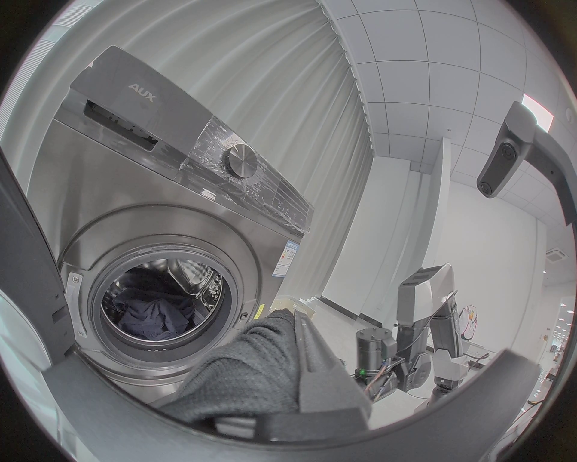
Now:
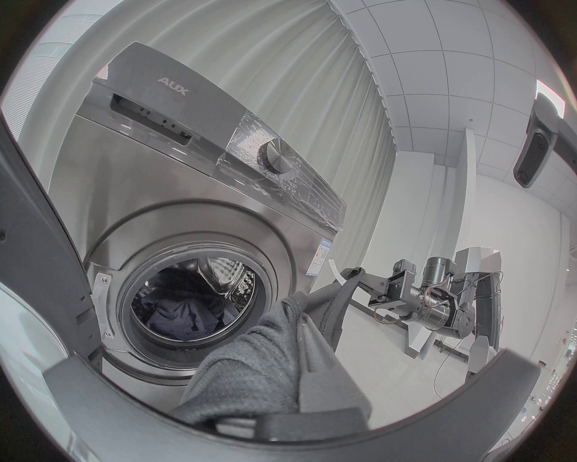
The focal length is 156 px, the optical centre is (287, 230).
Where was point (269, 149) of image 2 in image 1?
[232, 154]
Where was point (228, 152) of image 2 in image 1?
[191, 157]
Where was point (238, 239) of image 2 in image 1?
[202, 241]
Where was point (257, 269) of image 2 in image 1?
[222, 271]
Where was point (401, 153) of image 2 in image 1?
[378, 159]
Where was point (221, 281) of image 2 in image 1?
[192, 282]
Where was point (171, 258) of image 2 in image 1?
[136, 259]
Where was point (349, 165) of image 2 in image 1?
[324, 168]
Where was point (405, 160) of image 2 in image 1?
[381, 165]
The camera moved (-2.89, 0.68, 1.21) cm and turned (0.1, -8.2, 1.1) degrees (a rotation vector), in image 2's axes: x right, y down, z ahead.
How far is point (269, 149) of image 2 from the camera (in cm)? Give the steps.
In image 1: (232, 154)
Lens distortion: too large to triangulate
Estimated depth ≈ 22.3 cm
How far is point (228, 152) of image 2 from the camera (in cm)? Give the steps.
In image 1: (191, 157)
Lens distortion: too large to triangulate
Estimated depth ≈ 18.9 cm
